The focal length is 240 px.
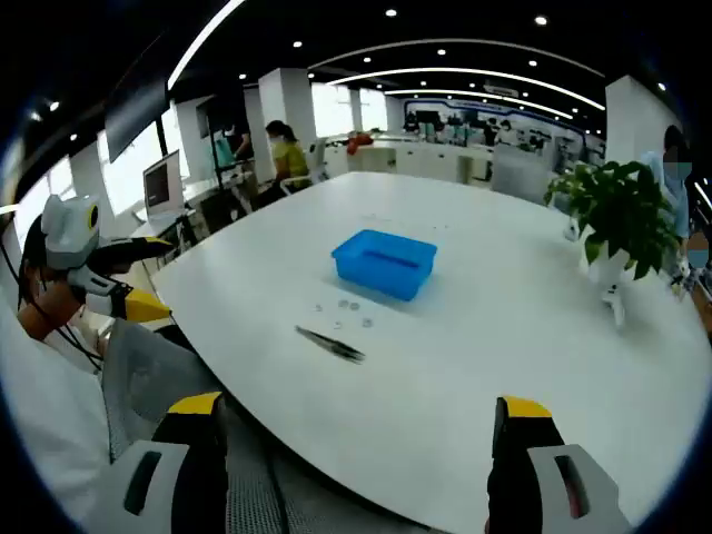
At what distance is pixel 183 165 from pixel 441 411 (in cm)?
475.7

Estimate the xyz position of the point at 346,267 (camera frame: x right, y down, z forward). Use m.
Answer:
(-0.022, -0.032, 0.425)

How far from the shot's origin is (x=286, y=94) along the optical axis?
2982 mm

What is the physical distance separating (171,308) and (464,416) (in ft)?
1.954

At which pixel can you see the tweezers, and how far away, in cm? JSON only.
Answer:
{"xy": [330, 344], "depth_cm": 33.0}

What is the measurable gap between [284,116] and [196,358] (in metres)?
4.256

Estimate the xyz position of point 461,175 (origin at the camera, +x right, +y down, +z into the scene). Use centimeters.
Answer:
(127.5, -137.3, 250.6)

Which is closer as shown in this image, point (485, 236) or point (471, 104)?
point (485, 236)

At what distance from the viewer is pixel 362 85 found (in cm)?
465.5

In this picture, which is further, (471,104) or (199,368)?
(471,104)

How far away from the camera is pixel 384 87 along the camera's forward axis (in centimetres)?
480.4

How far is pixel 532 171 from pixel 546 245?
1184 millimetres

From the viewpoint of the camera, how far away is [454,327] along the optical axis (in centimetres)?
33.4

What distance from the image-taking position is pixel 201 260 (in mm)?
578

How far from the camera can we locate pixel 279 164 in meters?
1.869

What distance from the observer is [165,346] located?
263 millimetres

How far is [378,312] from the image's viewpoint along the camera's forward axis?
1.227 ft

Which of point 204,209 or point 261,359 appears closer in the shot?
point 261,359
